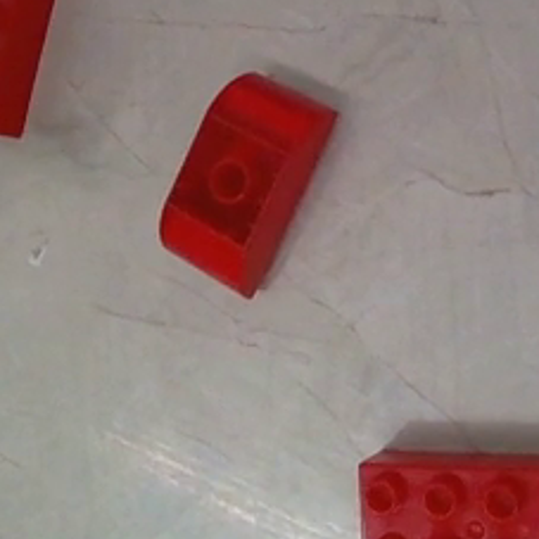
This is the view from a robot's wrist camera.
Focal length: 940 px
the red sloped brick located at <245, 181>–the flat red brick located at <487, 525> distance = 11 centimetres
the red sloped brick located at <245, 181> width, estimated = 4 centimetres
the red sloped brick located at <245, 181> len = 6 centimetres
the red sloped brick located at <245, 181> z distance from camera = 27 centimetres
